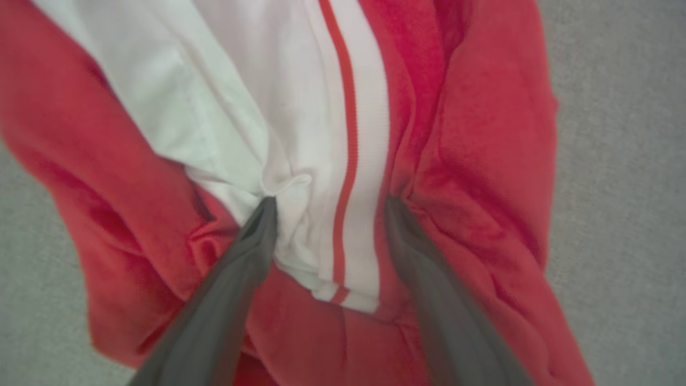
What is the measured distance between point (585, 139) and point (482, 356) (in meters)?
0.10

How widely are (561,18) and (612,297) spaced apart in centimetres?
12.0

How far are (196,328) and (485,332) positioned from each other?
0.06m

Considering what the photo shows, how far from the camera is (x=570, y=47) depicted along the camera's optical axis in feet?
0.32

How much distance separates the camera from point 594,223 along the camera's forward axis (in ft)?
0.34

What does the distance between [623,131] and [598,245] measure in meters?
0.05

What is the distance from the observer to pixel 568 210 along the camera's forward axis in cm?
10.2

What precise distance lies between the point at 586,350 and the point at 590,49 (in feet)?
0.43

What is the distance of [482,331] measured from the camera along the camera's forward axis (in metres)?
0.06

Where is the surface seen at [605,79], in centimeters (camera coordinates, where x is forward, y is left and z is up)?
(9.8, -10.7, 4.3)

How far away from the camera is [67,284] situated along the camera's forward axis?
4.17 inches

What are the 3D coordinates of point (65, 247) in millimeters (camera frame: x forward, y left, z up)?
(104, 114, -26)

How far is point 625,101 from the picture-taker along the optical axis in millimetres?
99

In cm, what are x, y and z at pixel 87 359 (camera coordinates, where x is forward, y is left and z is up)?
(11.0, 11.4, -7.9)

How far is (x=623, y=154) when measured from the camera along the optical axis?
0.10 m

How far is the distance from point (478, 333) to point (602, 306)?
0.10m

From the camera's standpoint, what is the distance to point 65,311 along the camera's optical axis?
108 millimetres

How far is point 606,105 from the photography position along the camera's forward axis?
99 mm
